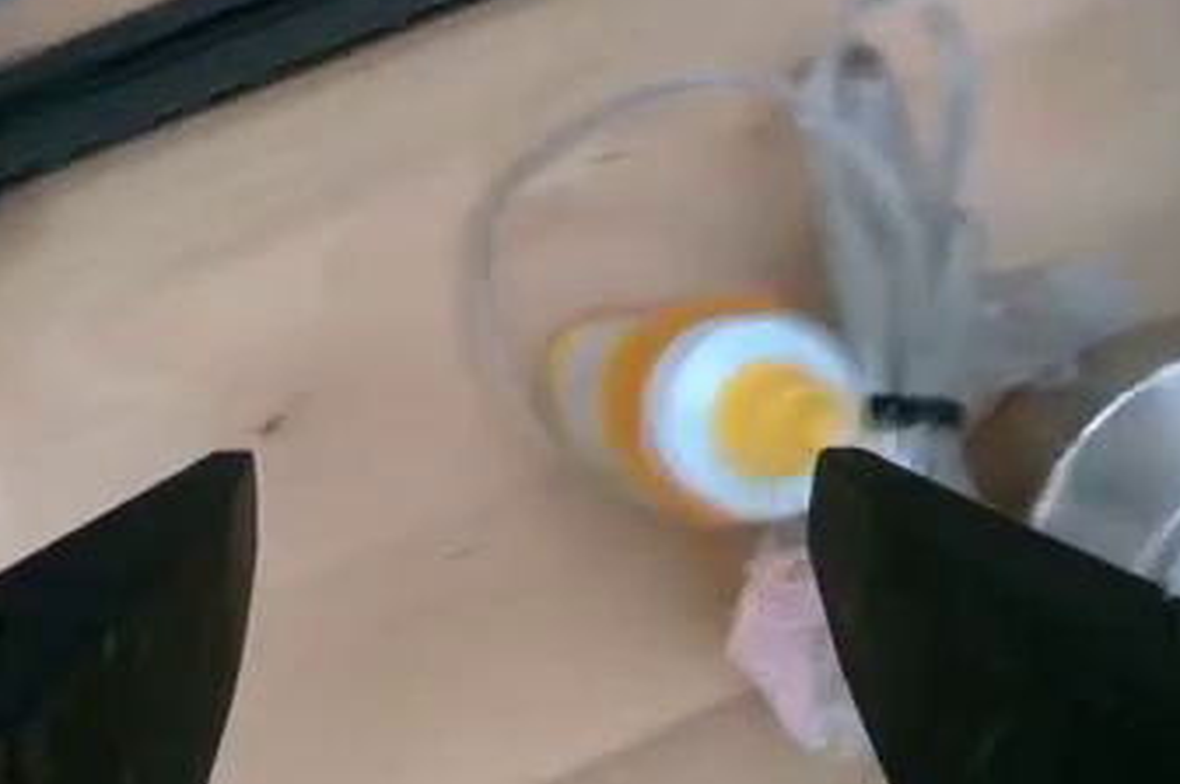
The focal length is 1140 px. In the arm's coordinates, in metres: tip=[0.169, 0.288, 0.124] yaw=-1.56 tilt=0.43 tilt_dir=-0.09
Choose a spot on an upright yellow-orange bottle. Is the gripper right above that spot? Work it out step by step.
Upright yellow-orange bottle: at (705, 407)
Where the gripper would land: (468, 445)
Offset right in the picture ≈ 0.029 m
Offset up in the picture ≈ 0.009 m
Picture right, in the arm's axes = (cos(yaw), sin(yaw)) = (cos(-1.56), sin(-1.56)) = (0.011, -1.000)
Picture up, in the arm's axes = (-sin(yaw), cos(yaw)) = (1.000, 0.011)
Move = offset right × picture right + offset up × picture up = 0.029 × (0.011, -1.000) + 0.009 × (1.000, 0.011) = (0.009, -0.029) m
Target = tip + move = (0.169, 0.288) + (0.009, -0.029) = (0.178, 0.259) m
Length of the move = √(0.009² + (-0.029)²) = 0.030 m
Lined up (within 0.02 m)? 0.030 ≥ 0.02, so no
